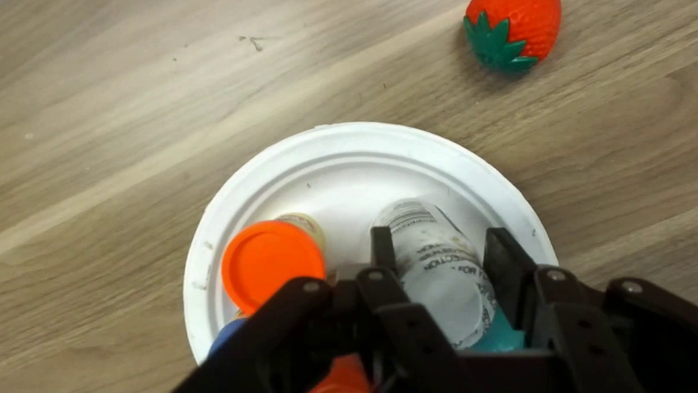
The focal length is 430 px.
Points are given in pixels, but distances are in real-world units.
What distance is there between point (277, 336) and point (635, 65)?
0.781 feet

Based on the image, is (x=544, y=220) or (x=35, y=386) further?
(x=35, y=386)

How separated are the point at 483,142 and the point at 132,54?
8.24 inches

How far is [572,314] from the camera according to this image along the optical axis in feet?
0.32

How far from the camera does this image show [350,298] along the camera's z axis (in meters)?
0.12

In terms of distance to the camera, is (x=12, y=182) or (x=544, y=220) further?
(x=12, y=182)

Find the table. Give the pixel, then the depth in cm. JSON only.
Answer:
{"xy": [631, 128], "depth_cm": 23.5}

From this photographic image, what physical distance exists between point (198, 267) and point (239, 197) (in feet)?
0.16

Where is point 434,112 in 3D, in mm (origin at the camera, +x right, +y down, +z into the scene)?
(49, -48, 244)

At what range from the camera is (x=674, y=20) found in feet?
0.73

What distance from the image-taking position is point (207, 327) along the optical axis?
0.26m

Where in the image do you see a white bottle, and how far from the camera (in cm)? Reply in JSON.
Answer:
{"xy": [440, 268], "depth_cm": 15.5}

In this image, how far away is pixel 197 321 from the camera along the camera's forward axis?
0.26 m

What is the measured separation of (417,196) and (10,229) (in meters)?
0.26

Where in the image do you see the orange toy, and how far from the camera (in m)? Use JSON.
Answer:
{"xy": [519, 23], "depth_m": 0.193}

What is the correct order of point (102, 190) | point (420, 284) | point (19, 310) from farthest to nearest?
point (19, 310)
point (102, 190)
point (420, 284)

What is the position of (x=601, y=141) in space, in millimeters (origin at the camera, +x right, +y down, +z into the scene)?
(141, -31, 238)

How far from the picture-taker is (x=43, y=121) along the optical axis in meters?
0.27

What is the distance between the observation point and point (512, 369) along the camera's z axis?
3.56 inches

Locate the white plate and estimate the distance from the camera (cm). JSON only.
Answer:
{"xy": [371, 137], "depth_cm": 23.0}

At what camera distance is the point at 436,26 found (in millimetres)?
236
